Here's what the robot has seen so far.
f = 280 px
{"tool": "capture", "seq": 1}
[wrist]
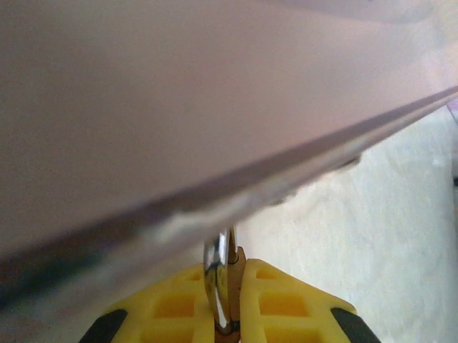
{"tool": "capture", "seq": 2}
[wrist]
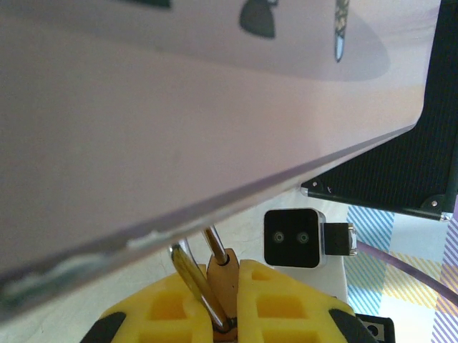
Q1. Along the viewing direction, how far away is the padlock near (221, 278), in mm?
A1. 79

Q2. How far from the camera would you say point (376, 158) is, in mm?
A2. 408

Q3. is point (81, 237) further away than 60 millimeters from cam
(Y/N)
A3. N.

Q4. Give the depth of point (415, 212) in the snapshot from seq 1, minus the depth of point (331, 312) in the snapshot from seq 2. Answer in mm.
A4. 239

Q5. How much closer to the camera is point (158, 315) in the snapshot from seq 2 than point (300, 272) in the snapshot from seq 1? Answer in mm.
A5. 96

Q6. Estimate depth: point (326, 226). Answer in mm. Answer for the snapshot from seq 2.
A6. 198

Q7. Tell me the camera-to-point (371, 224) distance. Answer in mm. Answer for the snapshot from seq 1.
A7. 226

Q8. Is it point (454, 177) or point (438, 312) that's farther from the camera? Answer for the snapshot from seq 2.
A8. point (438, 312)

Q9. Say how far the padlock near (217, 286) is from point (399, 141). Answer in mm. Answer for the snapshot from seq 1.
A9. 286

